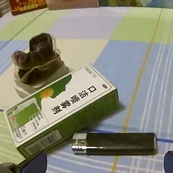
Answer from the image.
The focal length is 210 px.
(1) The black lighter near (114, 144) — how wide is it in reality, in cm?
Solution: 2.2 centimetres
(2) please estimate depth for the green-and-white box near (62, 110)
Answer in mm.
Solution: 192 millimetres
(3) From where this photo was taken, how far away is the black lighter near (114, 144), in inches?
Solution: 7.4 inches
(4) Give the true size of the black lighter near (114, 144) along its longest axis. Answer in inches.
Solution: 3.2 inches
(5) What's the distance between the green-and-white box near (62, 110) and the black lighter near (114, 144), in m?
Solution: 0.058 metres
